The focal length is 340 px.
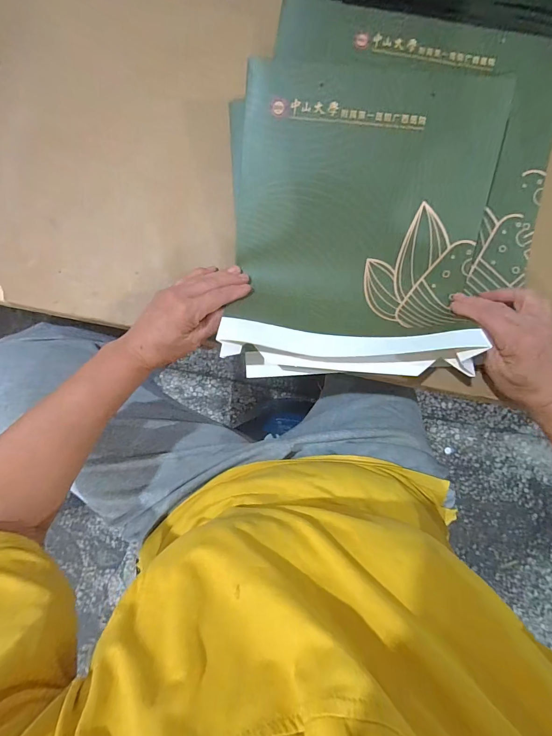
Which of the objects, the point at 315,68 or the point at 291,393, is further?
the point at 291,393

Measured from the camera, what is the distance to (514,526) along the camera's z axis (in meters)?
1.101

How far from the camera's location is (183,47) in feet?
1.343

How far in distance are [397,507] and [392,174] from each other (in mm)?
354

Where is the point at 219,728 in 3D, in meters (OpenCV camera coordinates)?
(-0.026, 0.164, 0.157)

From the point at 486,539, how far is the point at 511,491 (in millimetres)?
170

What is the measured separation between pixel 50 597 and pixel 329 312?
355 mm

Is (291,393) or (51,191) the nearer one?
(51,191)

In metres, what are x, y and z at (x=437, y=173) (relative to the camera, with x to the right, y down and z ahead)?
(0.172, -0.207, 0.367)

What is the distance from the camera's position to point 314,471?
391 millimetres

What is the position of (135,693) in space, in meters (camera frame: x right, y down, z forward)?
(-0.068, 0.157, 0.166)

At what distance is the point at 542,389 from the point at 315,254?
27.4cm

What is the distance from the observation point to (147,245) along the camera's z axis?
42.8cm

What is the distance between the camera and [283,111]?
356 mm

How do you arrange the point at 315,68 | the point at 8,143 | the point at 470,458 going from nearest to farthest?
the point at 315,68 < the point at 8,143 < the point at 470,458

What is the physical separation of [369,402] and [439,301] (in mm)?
196

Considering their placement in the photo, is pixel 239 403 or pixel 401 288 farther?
pixel 239 403

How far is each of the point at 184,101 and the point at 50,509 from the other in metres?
0.474

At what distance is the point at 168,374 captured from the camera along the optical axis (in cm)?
112.8

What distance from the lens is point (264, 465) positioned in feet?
1.332

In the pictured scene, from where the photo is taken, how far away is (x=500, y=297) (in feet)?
1.225

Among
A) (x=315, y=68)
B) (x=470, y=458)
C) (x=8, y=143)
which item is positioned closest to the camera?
(x=315, y=68)

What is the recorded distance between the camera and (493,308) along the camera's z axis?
0.365m
